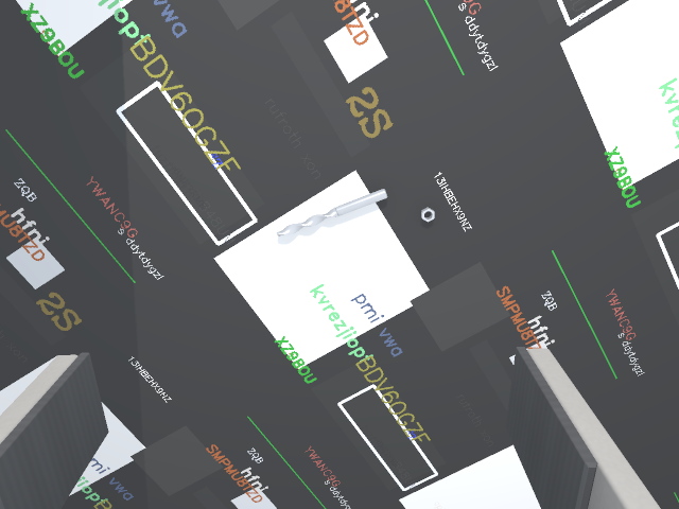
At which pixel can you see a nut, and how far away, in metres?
[428,218], 0.397 metres

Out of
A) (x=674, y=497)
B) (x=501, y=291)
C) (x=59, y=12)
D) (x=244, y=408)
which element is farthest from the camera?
(x=674, y=497)

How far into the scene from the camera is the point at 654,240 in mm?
410

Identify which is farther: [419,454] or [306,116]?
[419,454]

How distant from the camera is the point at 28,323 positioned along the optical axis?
42.8 centimetres

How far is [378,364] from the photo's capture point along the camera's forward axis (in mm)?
447

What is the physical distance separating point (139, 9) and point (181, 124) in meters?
0.081

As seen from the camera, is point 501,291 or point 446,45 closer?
point 446,45

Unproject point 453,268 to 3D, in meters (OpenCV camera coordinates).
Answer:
(0.096, 0.012, 0.416)

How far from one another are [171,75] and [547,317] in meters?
0.364

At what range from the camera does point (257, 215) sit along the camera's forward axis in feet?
1.305

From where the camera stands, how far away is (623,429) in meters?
0.477

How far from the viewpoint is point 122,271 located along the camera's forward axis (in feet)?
1.354

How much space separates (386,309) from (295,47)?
221 mm

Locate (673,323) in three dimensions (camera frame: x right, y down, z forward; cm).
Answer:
(29.4, 6.1, 43.7)

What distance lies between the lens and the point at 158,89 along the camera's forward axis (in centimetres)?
36.4

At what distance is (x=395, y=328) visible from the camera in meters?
0.435

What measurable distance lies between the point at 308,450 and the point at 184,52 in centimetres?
36.5
